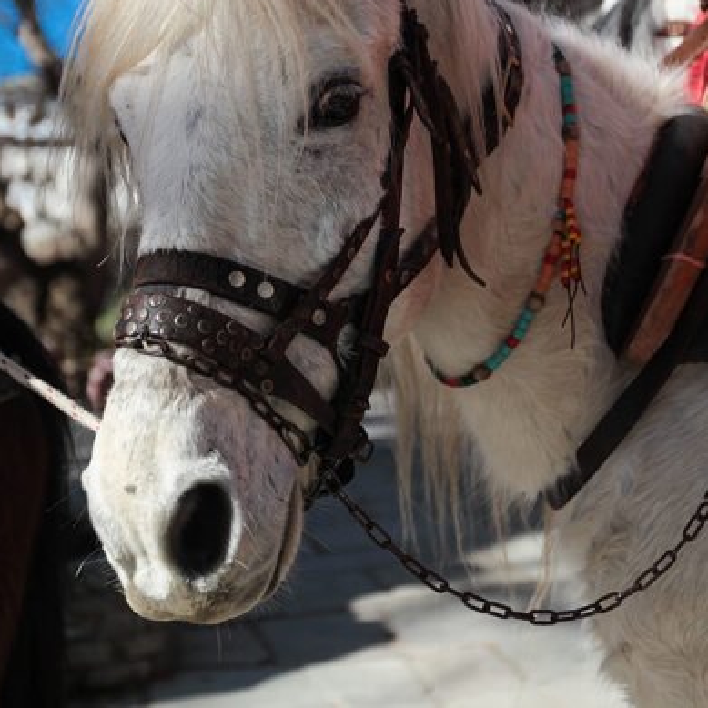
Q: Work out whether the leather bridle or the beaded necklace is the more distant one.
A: beaded necklace
